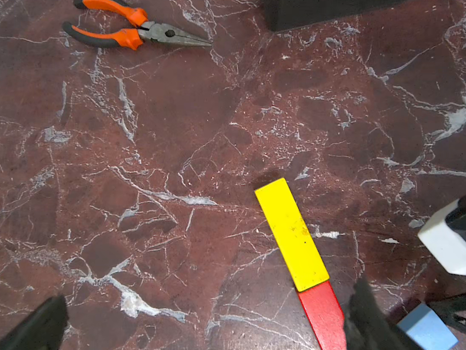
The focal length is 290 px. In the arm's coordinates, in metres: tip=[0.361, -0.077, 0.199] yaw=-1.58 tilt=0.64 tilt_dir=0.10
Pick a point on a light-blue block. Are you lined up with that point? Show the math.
Light-blue block: at (423, 326)
Going straight down, the gripper lands at: (219, 234)
Gap right in the image ≈ 0.167 m
Gap up in the image ≈ -0.065 m
Image right, in the arm's axes = (cos(yaw), sin(yaw)) = (cos(-1.58), sin(-1.58)) = (-0.009, -1.000)
Image up, in the arm's axes = (-sin(yaw), cos(yaw)) = (1.000, -0.009)
Move = gap right × image right + gap up × image up = 0.167 × (-0.009, -1.000) + (-0.065) × (1.000, -0.009) = (-0.067, -0.166) m
Goal = tip + move = (0.361, -0.077) + (-0.067, -0.166) = (0.294, -0.243) m
Distance to move = √((-0.067)² + (-0.166)²) = 0.179 m
Lined up (within 0.02 m)? 0.179 ≥ 0.02, so no
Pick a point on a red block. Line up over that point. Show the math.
Red block: at (318, 300)
Going straight down, the gripper lands at: (219, 234)
Gap right in the image ≈ 0.085 m
Gap up in the image ≈ -0.049 m
Image right, in the arm's axes = (cos(yaw), sin(yaw)) = (cos(-1.58), sin(-1.58)) = (-0.009, -1.000)
Image up, in the arm's axes = (-sin(yaw), cos(yaw)) = (1.000, -0.009)
Move = gap right × image right + gap up × image up = 0.085 × (-0.009, -1.000) + (-0.049) × (1.000, -0.009) = (-0.050, -0.085) m
Goal = tip + move = (0.361, -0.077) + (-0.050, -0.085) = (0.311, -0.162) m
Distance to move = √((-0.050)² + (-0.085)²) = 0.099 m
Lined up before moving (within 0.02 m)? 0.099 ≥ 0.02, so no
